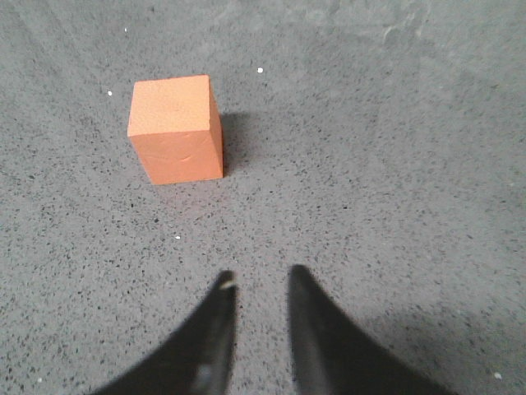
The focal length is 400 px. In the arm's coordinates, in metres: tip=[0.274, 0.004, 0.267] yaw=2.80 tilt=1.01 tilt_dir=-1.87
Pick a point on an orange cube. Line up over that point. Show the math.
Orange cube: pixel (174, 127)
Where the gripper would land: below the image
Offset right in the image ≈ -0.072 m
Offset up in the image ≈ 0.169 m
Image right, in the arm's axes = (cos(yaw), sin(yaw)) = (cos(2.80), sin(2.80)) = (-0.942, 0.335)
Image up, in the arm's axes = (-sin(yaw), cos(yaw)) = (-0.335, -0.942)
Move = offset right × image right + offset up × image up = -0.072 × (-0.942, 0.335) + 0.169 × (-0.335, -0.942) = (0.011, -0.183) m
Target = tip + move = (0.274, 0.004) + (0.011, -0.183) = (0.285, -0.179) m
Length of the move = √(0.011² + (-0.183)²) = 0.183 m
Lined up to begin with (within 0.02 m)? 0.183 ≥ 0.02, so no
